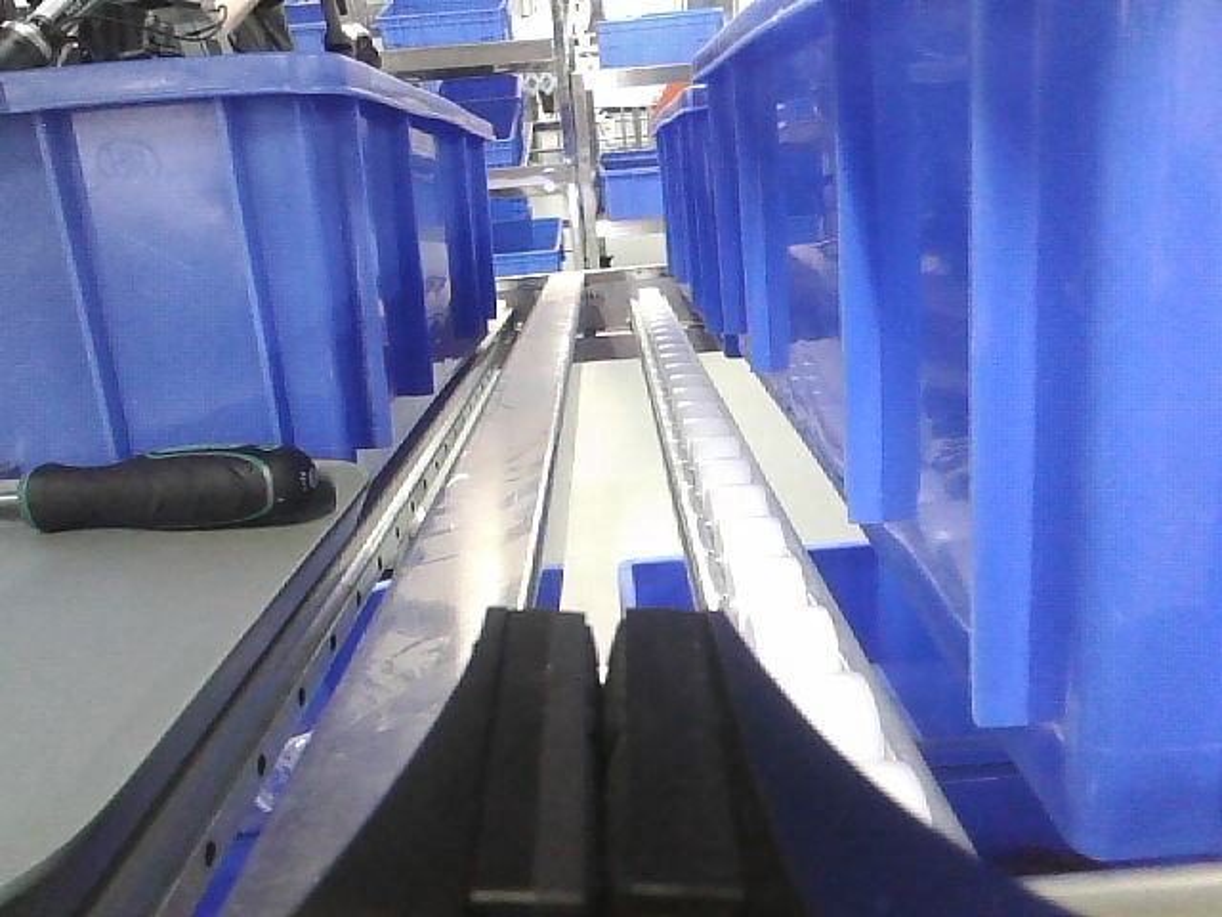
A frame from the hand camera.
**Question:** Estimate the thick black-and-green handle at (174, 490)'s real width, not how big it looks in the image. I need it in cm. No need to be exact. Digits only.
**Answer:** 3

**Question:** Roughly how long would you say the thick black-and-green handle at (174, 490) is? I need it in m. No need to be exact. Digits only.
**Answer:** 0.11

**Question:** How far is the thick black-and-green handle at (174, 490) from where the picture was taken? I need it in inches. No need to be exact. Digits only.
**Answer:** 13

